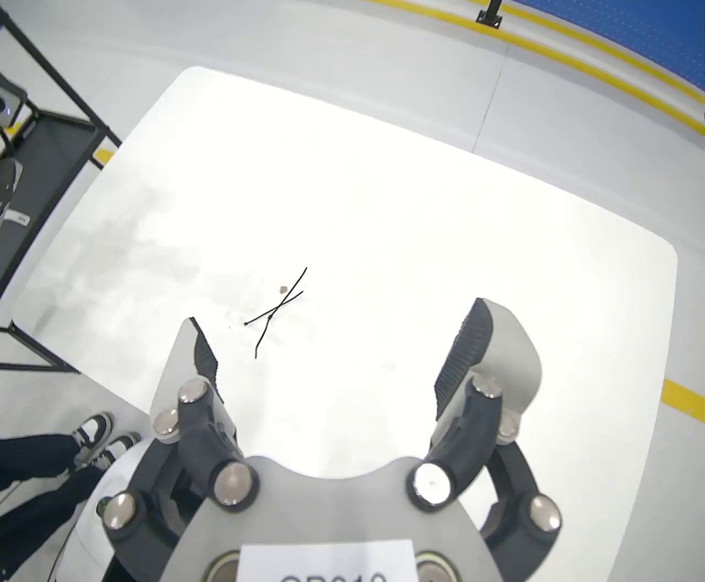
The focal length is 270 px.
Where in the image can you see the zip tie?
(271, 316)

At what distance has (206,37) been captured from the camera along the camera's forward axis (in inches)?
52.67

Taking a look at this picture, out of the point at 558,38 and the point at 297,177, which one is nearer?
the point at 297,177

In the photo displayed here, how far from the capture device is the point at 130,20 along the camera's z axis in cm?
139.1

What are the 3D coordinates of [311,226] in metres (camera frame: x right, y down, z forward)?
(-0.059, -0.095, 0.437)

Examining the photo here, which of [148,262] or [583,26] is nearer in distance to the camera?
[148,262]

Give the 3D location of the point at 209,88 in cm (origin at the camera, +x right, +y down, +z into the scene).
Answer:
(-28.4, -40.6, 52.8)

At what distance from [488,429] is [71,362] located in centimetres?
53.8

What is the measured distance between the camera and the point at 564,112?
129.8 cm

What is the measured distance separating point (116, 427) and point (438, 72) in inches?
79.95

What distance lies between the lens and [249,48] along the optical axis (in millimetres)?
1319

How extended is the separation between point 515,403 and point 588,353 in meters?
0.42

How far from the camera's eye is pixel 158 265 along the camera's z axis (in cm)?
41.6

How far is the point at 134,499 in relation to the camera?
0.06m

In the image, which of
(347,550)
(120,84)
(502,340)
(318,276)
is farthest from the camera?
(120,84)

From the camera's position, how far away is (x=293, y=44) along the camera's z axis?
4.357 ft

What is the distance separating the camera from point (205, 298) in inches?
15.84

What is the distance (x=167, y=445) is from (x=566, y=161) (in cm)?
171.1
